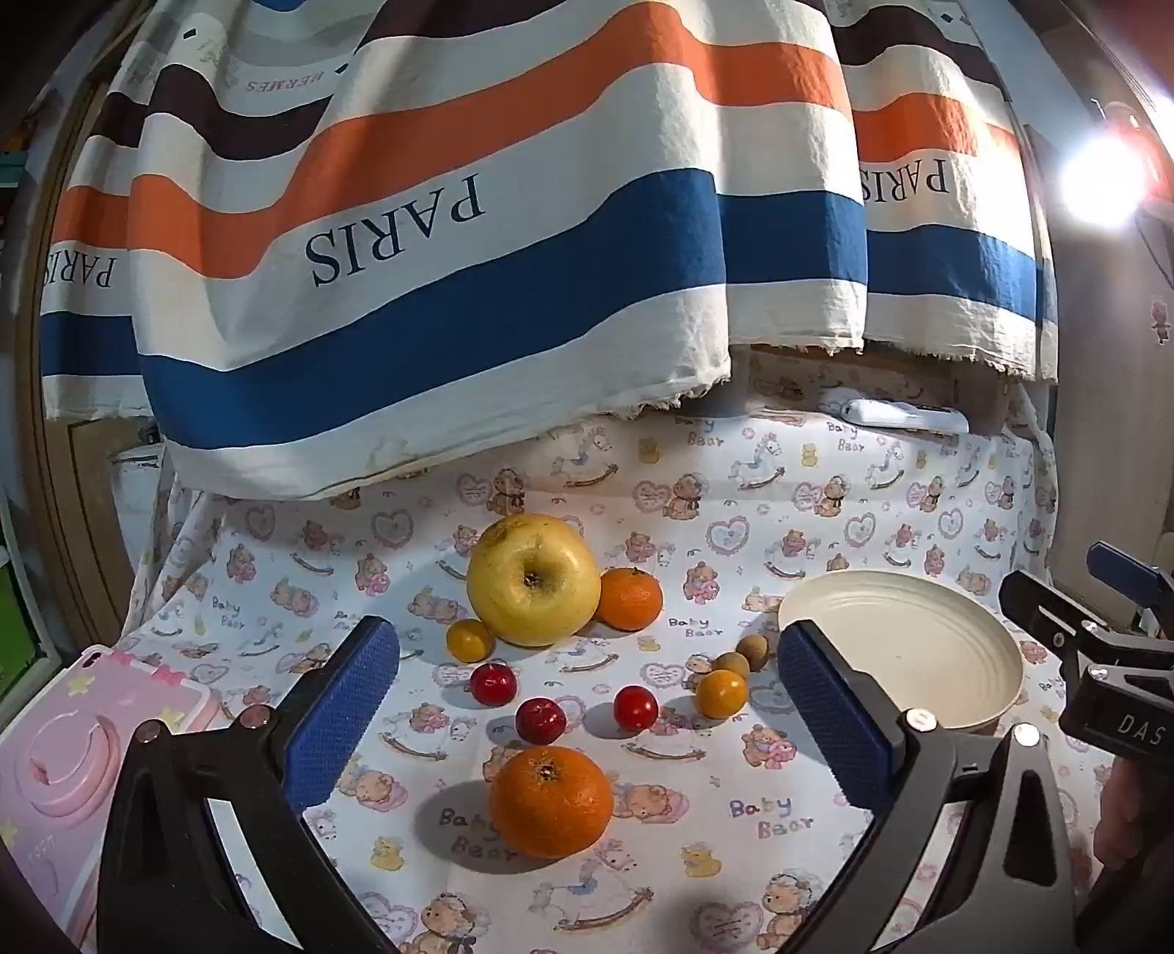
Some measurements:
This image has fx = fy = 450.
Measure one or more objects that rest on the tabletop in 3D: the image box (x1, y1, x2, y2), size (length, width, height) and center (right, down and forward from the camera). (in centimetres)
- red cherry tomato: [613, 685, 659, 732], [2.2, 1.6, 2.0], [2.6, 12.6, 21.4] cm
- yellow cherry tomato: [695, 669, 748, 719], [2.6, 1.6, 2.5], [7.4, 12.2, 21.8] cm

